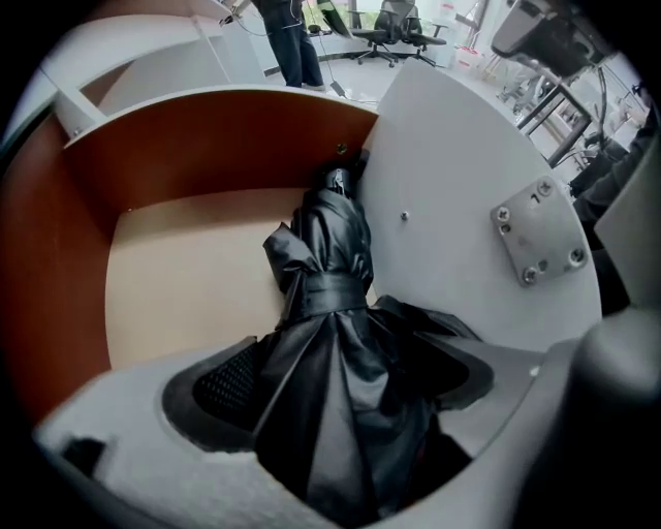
What's the z-distance of the surface at (336,123) from the camera? Round it.
11 cm
distance camera the surface at (348,155)
Round it.
15 cm
Length of the straight line joining the surface at (286,145) and the surface at (348,155)? Round it.
7 cm
